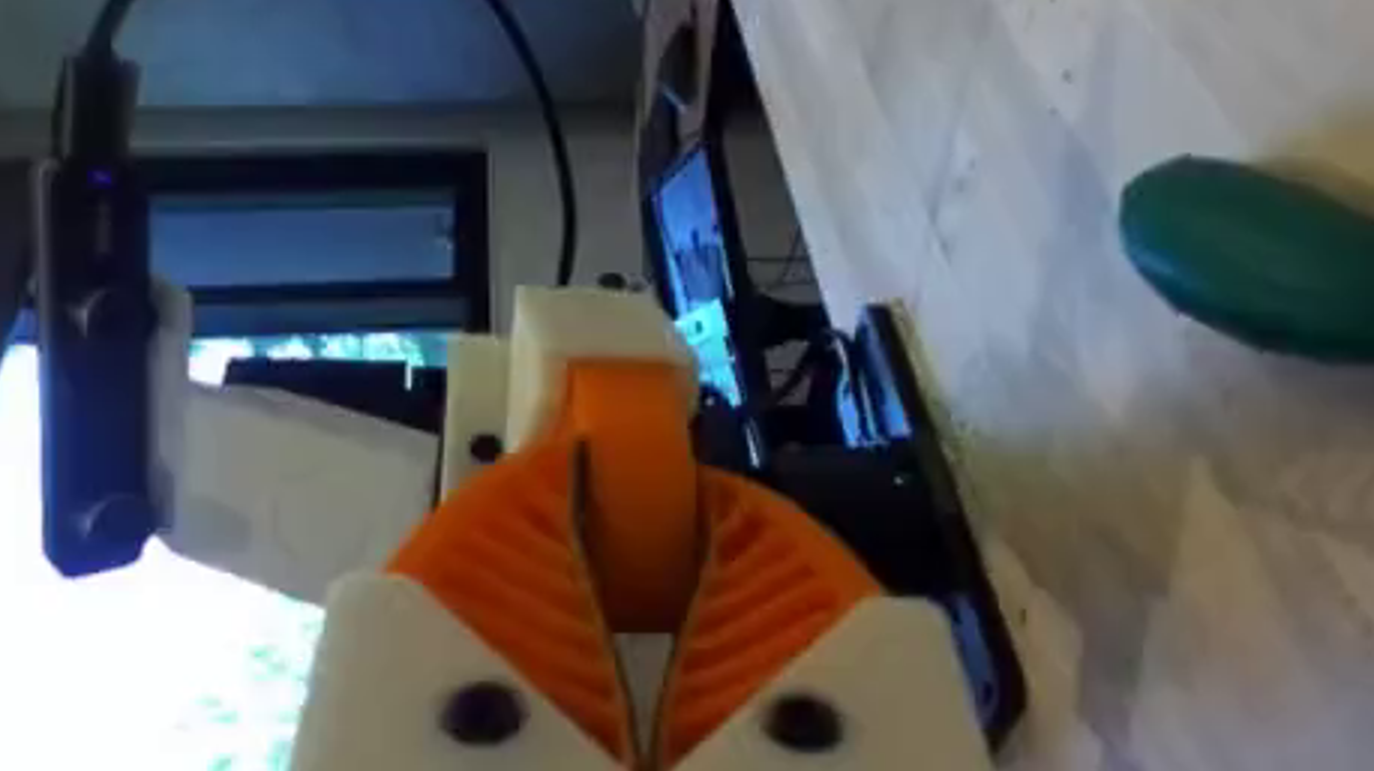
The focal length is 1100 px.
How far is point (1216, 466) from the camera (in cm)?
26.9
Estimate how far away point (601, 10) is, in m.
3.107
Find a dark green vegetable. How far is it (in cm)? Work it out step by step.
Position in the image: (1306, 259)
Edge pixels: (1268, 348), (1336, 198)
Size in the image = √((1336 − 1268)² + (348 − 198)²) = 165 px
Actual size ≈ 3.0 cm
Distance = focal length × actual size ÷ size in the image = 1100 × 3.0 ÷ 165 = 20.0 cm
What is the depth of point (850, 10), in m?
0.545
